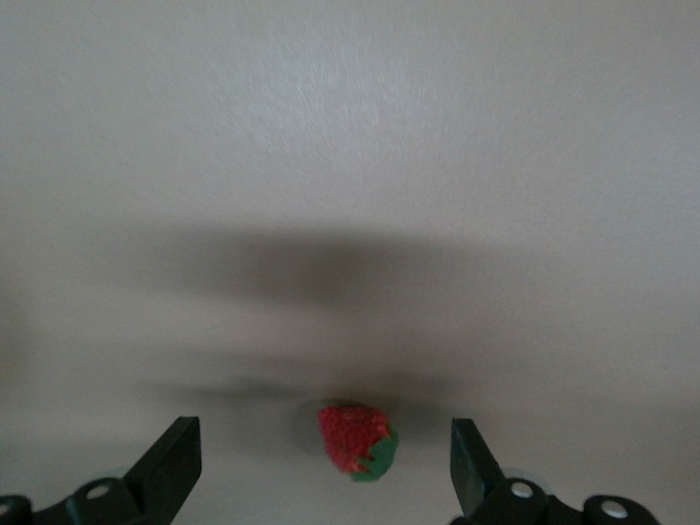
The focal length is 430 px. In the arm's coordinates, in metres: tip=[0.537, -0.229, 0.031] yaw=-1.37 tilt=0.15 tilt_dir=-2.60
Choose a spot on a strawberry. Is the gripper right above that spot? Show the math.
Strawberry: at (361, 438)
Going straight down, the gripper lands at: (327, 382)
Gap right in the image ≈ 0.014 m
Gap up in the image ≈ -0.016 m
Image right, in the arm's axes = (cos(yaw), sin(yaw)) = (cos(-1.37), sin(-1.37)) = (0.199, -0.980)
Image up, in the arm's axes = (-sin(yaw), cos(yaw)) = (0.980, 0.199)
Move = gap right × image right + gap up × image up = 0.014 × (0.199, -0.980) + (-0.016) × (0.980, 0.199) = (-0.013, -0.017) m
Target = tip + move = (0.537, -0.229) + (-0.013, -0.017) = (0.524, -0.246) m
Length of the move = √((-0.013)² + (-0.017)²) = 0.021 m
Lined up (within 0.02 m)? 0.021 ≥ 0.02, so no
